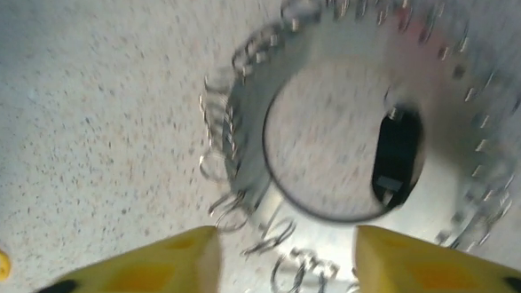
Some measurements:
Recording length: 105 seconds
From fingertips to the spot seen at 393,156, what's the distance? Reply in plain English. From the end effector fingertips to the spot seen at 393,156 it is 0.092 m.
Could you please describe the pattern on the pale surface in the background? The pale surface is covered in small brown and grey speckles.
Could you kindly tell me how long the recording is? The recording is 105 seconds long.
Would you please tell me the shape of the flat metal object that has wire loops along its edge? It is shaped like a flat round ring with a large open centre.
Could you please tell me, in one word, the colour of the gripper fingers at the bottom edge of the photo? Yellow
